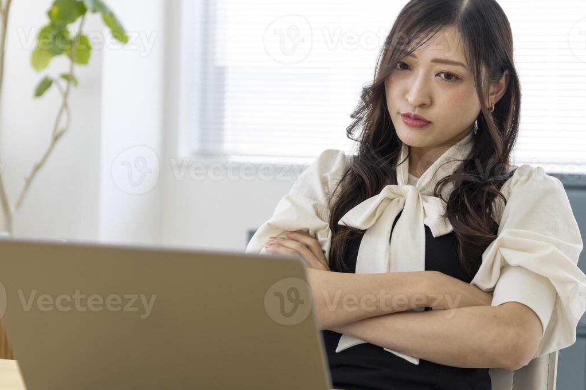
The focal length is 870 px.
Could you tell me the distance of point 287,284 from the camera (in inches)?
31.8

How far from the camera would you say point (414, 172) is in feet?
6.18

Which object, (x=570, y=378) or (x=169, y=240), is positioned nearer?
(x=570, y=378)

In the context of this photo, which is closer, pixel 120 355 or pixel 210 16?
pixel 120 355

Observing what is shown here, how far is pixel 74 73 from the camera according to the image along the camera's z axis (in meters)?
4.01

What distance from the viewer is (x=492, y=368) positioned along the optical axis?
5.15ft

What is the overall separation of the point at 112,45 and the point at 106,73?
145 millimetres

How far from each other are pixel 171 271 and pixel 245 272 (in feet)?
0.26

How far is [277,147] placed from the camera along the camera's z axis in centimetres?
431

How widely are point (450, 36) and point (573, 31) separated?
228 centimetres

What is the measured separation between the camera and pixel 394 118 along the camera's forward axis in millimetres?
1818

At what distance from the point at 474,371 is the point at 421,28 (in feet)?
2.28

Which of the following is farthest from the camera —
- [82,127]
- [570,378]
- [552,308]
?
[82,127]

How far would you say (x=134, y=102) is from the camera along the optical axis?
4206mm

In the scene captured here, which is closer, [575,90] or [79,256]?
[79,256]

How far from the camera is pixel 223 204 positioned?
14.3 ft

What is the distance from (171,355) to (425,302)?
0.70 metres

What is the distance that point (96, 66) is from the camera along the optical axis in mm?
3985

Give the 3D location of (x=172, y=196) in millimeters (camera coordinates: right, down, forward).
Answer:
(-613, 6, 4454)

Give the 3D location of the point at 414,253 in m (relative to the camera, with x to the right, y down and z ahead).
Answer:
(0.23, 0.11, 1.66)

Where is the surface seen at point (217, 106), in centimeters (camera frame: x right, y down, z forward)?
(-38, -45, 443)

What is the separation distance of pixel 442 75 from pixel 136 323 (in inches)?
41.5

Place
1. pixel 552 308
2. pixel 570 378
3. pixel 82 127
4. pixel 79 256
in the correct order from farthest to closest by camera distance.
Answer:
pixel 82 127 > pixel 570 378 > pixel 552 308 > pixel 79 256
